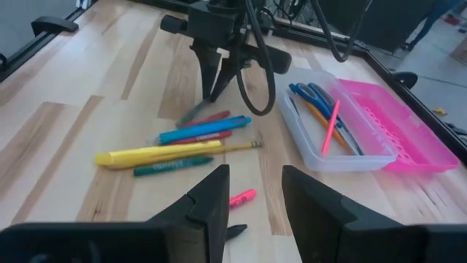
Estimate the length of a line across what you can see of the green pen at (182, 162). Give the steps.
True size ≈ 8.6 cm
Edge pixels: (133, 172), (211, 157)
Apparent size = sqrt((211 - 133)^2 + (172 - 157)^2) = 79 px
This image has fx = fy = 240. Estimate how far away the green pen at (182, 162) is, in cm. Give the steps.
Depth = focal length * true size / apparent size = 240 * 8.6 / 79 = 26.1 cm
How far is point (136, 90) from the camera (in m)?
0.338
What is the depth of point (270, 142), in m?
0.333
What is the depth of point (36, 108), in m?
0.270
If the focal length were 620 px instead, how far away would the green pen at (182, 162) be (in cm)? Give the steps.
Depth = focal length * true size / apparent size = 620 * 8.6 / 79 = 67.5 cm
